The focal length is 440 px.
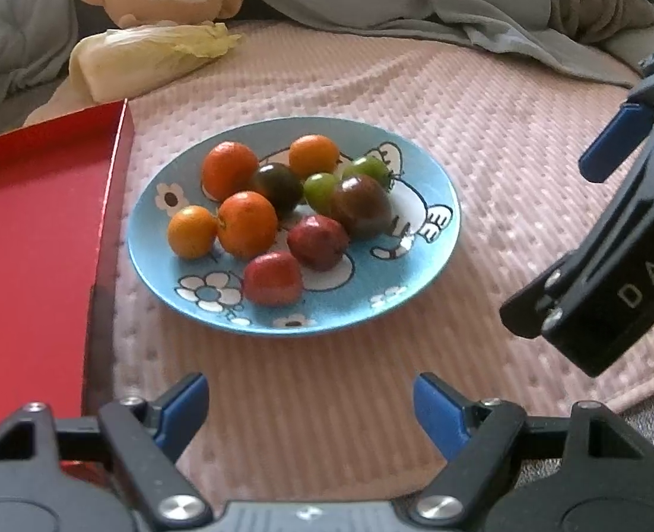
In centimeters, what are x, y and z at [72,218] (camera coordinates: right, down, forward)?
(-19.0, -3.7, 29.1)

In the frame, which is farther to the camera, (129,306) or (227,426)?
(129,306)

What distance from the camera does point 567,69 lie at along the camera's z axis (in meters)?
0.46

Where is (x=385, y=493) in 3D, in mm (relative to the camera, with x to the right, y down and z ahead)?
(28, 105, 185)

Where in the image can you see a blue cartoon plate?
(429, 258)

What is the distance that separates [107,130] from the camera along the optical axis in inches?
14.36

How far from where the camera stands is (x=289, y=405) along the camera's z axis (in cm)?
20.9

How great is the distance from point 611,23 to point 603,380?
657 mm

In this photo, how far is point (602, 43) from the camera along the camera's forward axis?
1.911ft

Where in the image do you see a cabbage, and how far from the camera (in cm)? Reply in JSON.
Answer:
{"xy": [150, 57], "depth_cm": 41.3}

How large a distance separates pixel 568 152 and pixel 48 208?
45.0 cm

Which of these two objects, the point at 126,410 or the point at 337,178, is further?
the point at 337,178

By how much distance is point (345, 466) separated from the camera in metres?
0.19

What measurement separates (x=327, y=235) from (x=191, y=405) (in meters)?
0.14

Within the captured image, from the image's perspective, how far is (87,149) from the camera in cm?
35.5

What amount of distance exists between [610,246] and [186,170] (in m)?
0.28

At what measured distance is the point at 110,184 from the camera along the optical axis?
267 millimetres

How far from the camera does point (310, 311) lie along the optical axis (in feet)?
0.77

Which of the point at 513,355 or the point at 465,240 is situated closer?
the point at 513,355
